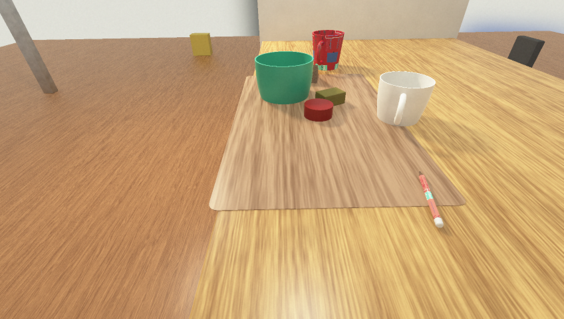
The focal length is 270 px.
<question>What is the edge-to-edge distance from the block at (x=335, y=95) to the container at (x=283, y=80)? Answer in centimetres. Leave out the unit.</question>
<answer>2</answer>
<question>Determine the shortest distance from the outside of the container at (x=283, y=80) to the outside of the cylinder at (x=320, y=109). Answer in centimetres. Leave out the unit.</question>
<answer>4</answer>
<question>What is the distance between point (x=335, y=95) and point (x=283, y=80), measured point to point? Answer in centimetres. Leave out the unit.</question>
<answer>11</answer>
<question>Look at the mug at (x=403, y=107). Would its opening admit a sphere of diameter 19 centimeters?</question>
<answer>No.</answer>
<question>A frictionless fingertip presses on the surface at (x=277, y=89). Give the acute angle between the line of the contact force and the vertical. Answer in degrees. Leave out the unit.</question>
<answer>84</answer>
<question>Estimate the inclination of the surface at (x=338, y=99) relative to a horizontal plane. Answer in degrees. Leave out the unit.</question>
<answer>90</answer>
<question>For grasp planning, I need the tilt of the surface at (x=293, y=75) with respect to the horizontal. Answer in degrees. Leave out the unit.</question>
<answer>89</answer>
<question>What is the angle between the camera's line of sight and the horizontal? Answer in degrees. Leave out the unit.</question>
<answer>35</answer>
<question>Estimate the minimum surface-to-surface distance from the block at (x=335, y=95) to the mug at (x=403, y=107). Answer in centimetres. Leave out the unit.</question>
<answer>7</answer>
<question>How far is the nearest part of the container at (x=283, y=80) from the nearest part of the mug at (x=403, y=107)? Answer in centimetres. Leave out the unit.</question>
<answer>14</answer>
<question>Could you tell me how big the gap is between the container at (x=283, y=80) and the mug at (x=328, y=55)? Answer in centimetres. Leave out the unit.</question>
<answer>11</answer>
